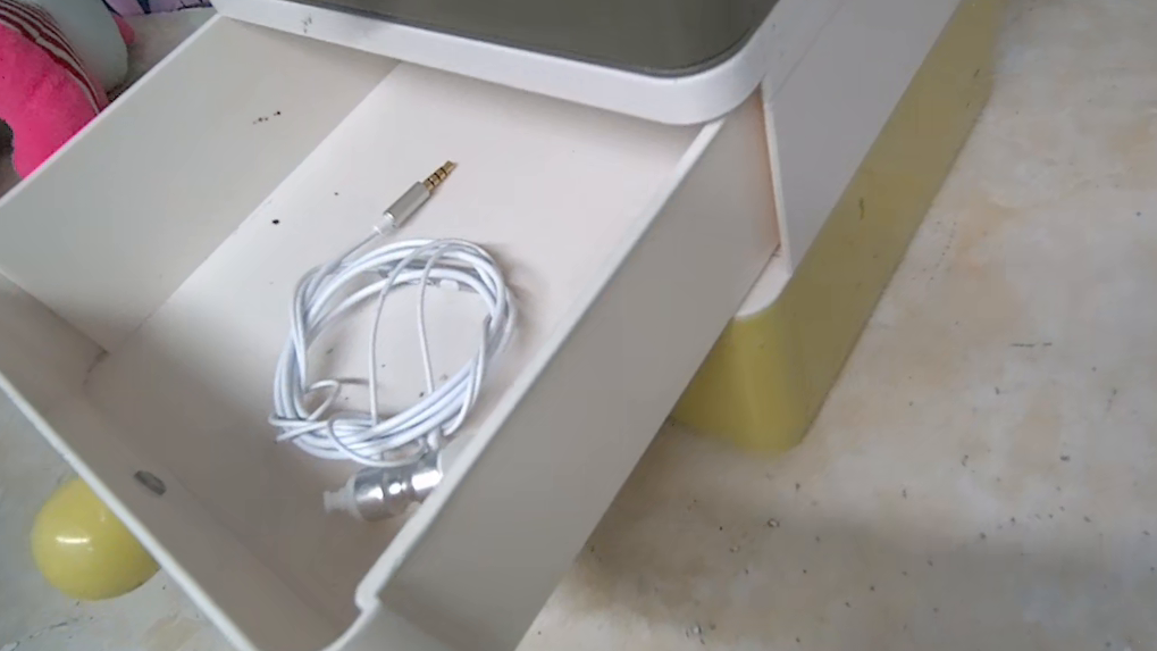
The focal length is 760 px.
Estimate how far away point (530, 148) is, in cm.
24.6
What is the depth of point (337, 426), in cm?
18.8
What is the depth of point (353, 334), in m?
0.217
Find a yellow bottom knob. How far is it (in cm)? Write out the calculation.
Pixel: (84, 542)
Edge pixels: (43, 504), (121, 594)
Span in pixels = sqrt((121 - 43)^2 + (594 - 504)^2) = 119 px
Physical span: about 2.5 cm
Depth = focal length * physical span / span in pixels = 760 * 2.5 / 119 = 16.0 cm
